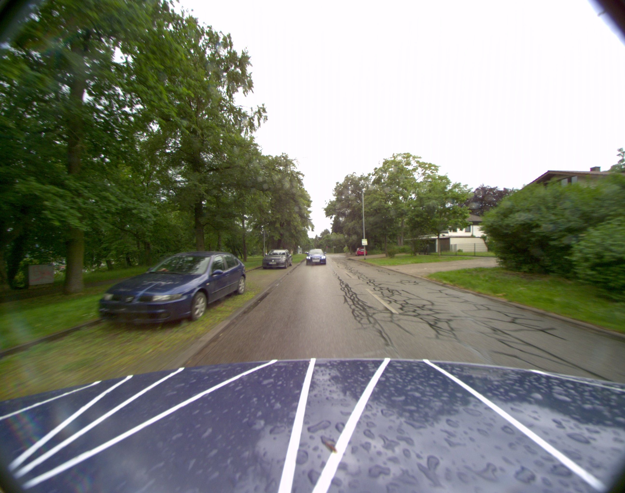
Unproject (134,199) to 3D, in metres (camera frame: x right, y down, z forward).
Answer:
(-8.68, -2.39, 10.63)

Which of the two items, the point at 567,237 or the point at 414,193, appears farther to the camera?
the point at 414,193

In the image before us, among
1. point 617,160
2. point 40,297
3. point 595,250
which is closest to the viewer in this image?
point 595,250

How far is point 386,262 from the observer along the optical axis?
67.9 ft

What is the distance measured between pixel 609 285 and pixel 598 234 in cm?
125

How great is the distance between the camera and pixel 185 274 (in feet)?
20.6

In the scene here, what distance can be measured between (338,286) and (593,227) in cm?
806

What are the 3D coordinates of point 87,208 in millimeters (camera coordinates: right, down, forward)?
(-8278, -1491, 8025)

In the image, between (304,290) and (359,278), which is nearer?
(304,290)

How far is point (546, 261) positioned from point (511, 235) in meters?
2.39

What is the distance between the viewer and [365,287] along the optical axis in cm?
888

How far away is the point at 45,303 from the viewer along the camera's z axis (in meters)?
8.89

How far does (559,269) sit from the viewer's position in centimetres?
806

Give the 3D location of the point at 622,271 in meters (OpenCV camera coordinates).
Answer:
(6.96, 0.52, 4.95)

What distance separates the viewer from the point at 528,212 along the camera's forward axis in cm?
866

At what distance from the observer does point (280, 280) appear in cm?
1139

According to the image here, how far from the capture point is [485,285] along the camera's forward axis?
827 cm

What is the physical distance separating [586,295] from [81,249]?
1878cm

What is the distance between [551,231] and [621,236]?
66.6 inches

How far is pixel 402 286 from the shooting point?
9293mm

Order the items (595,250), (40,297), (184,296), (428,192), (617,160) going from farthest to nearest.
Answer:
(617,160), (428,192), (40,297), (595,250), (184,296)

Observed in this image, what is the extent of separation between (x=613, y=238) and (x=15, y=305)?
19960 mm

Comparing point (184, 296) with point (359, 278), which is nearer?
point (184, 296)
